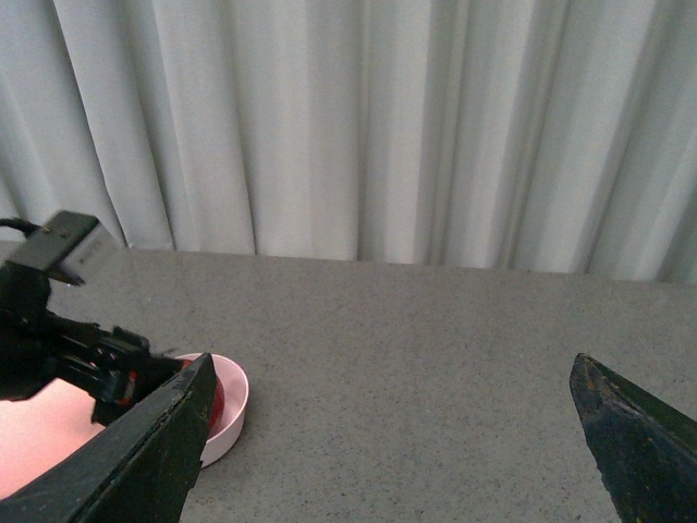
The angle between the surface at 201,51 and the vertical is 2°.
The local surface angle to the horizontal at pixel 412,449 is 0°.
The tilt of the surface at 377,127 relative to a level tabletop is 88°.
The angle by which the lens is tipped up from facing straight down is 60°.
